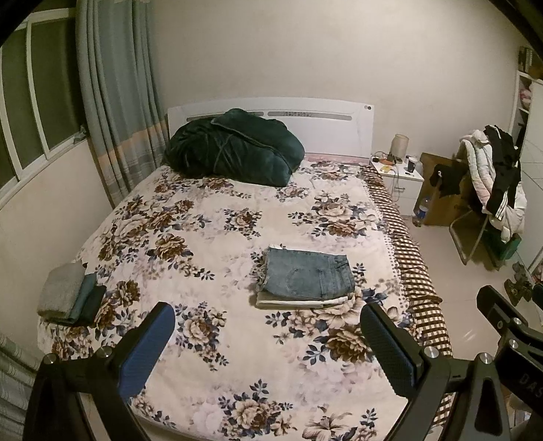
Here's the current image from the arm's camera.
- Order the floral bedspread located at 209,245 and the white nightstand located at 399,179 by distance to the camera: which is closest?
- The floral bedspread, it seems.
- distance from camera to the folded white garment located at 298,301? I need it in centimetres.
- Its depth is about 71.2 cm.
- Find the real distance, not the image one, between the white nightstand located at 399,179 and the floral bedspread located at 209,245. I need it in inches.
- Around 62.8 in, point to point.
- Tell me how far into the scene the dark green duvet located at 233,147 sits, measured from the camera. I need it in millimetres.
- The dark green duvet located at 233,147 sits about 1414 mm away.
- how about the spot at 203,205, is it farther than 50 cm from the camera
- Yep.
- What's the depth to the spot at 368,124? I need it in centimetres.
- I'd say 173.6 cm.
